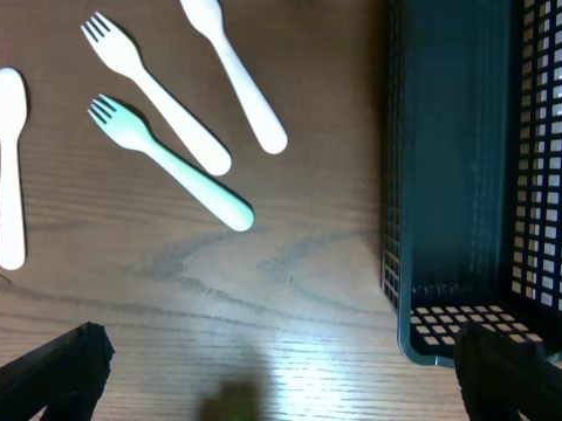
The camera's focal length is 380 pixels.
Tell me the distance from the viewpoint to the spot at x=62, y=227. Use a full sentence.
The range from the camera to the spot at x=62, y=227 is 0.309 meters.

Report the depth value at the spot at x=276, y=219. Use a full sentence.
Along the camera's viewing axis, the spot at x=276, y=219 is 0.315 meters out.

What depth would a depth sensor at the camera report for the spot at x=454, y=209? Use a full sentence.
Looking through the camera, the spot at x=454, y=209 is about 0.317 meters away.

